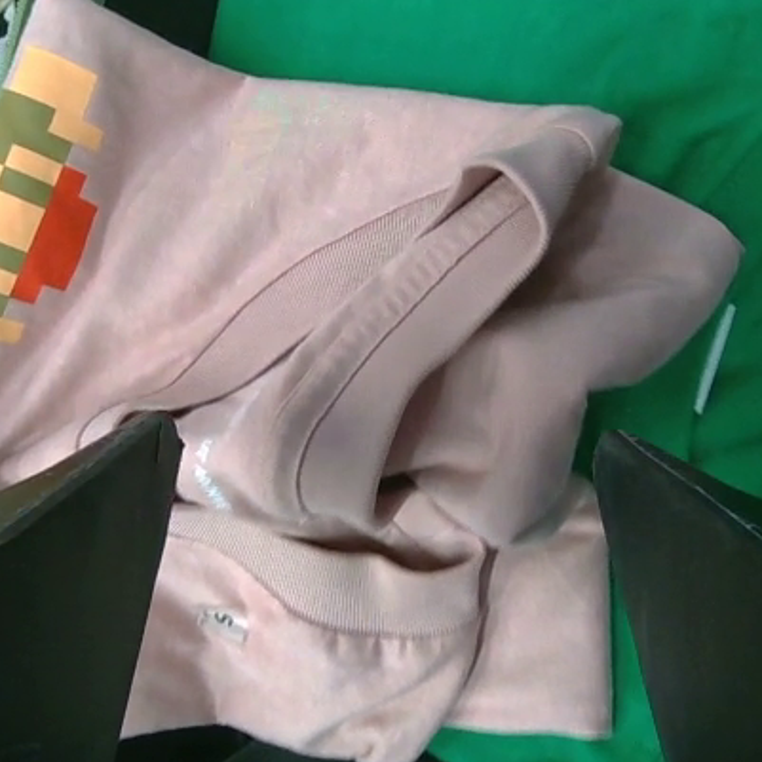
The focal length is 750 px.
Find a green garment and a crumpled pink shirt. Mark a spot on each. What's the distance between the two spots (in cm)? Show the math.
Green garment: at (571, 16), depth ≈ 20.6 cm
Crumpled pink shirt: at (247, 263), depth ≈ 21.2 cm
Offset in the image plane ≈ 11.4 cm
Depth offset = 21.2 - 20.6 = 0.6 cm
Total distance = √(offset in the image plane² + depth offset²) = √(11.4² + 0.6²) = 11.4 cm
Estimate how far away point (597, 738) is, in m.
0.194
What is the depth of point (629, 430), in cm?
20.5
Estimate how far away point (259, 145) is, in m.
0.218
